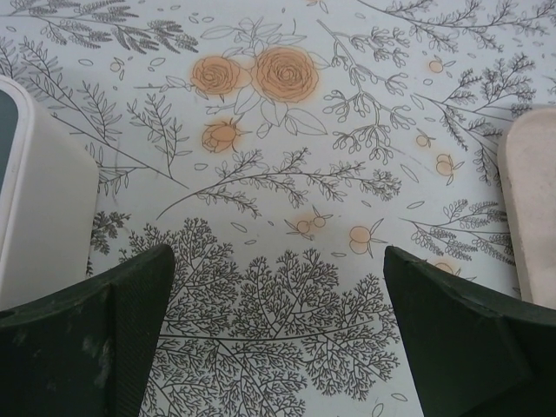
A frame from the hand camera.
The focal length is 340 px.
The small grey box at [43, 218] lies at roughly 12.6cm from the camera.
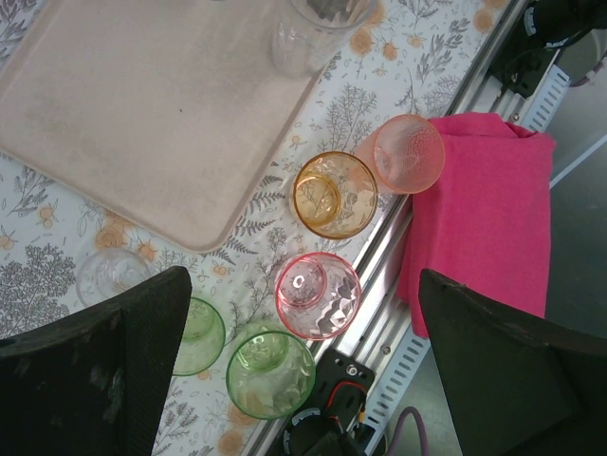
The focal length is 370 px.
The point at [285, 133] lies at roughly 42.7cm from the camera.
